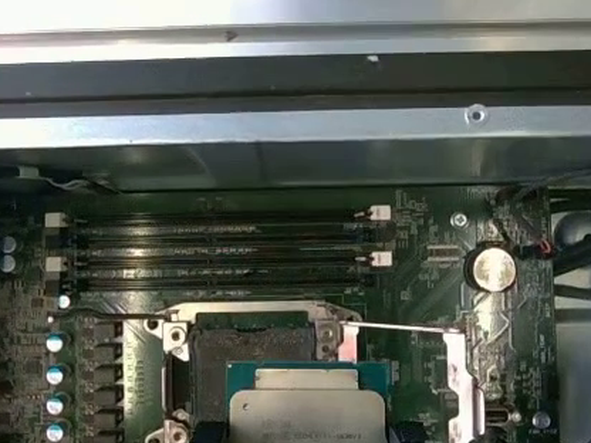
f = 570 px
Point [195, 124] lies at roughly 121 millimetres from the camera.
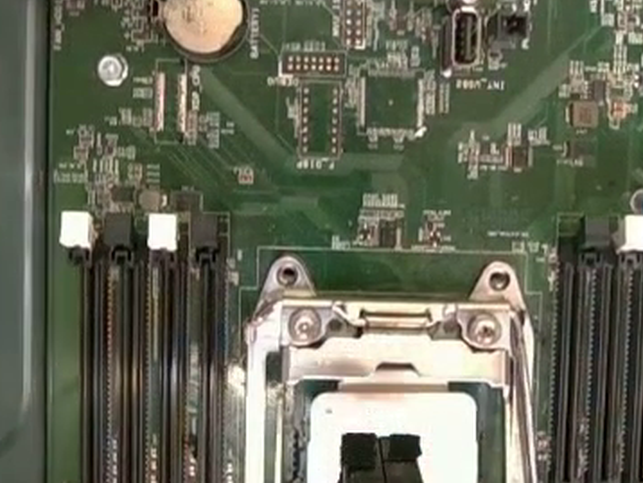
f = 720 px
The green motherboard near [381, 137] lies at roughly 185 millimetres from the camera.
